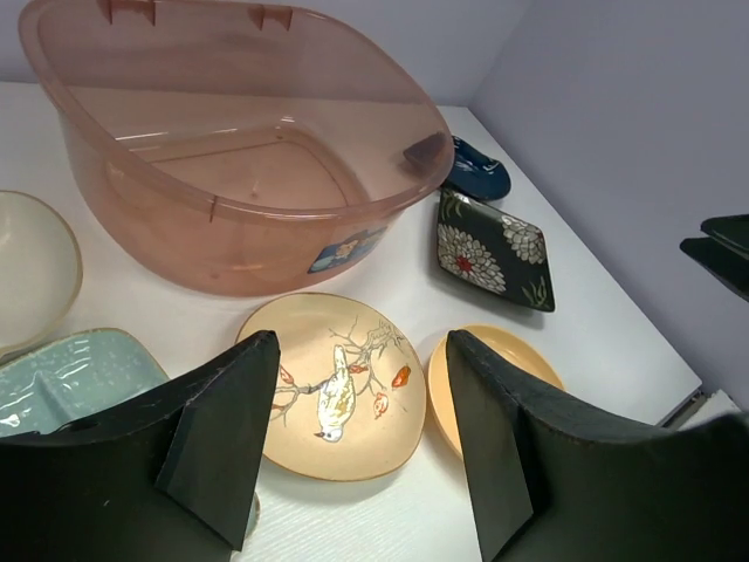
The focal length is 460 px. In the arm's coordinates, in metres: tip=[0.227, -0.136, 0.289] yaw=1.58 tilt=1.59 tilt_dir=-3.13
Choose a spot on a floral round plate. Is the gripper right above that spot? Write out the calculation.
Floral round plate: pixel (349, 403)
Spot straight below the gripper: (225, 528)
Offset right in the image ≈ 0.095 m
Offset up in the image ≈ 0.120 m
Image right, in the arm's axes = (cos(yaw), sin(yaw)) = (cos(1.58), sin(1.58)) = (-0.009, 1.000)
Image up, in the arm's axes = (-sin(yaw), cos(yaw)) = (-1.000, -0.009)
Move = offset right × image right + offset up × image up = 0.095 × (-0.009, 1.000) + 0.120 × (-1.000, -0.009) = (-0.121, 0.094) m
Goal = tip + move = (0.227, -0.136) + (-0.121, 0.094) = (0.106, -0.042) m
Distance to move = √((-0.121)² + 0.094²) = 0.153 m
Lined up (within 0.02 m)? 0.153 ≥ 0.02, so no
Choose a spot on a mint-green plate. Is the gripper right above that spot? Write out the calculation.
Mint-green plate: pixel (89, 371)
Spot straight below the gripper: (225, 528)
Offset right in the image ≈ -0.129 m
Offset up in the image ≈ 0.097 m
Image right, in the arm's axes = (cos(yaw), sin(yaw)) = (cos(1.58), sin(1.58)) = (-0.009, 1.000)
Image up, in the arm's axes = (-sin(yaw), cos(yaw)) = (-1.000, -0.009)
Move = offset right × image right + offset up × image up = -0.129 × (-0.009, 1.000) + 0.097 × (-1.000, -0.009) = (-0.096, -0.130) m
Goal = tip + move = (0.227, -0.136) + (-0.096, -0.130) = (0.131, -0.266) m
Distance to move = √((-0.096)² + (-0.130)²) = 0.162 m
Lined up (within 0.02 m)? 0.162 ≥ 0.02, so no
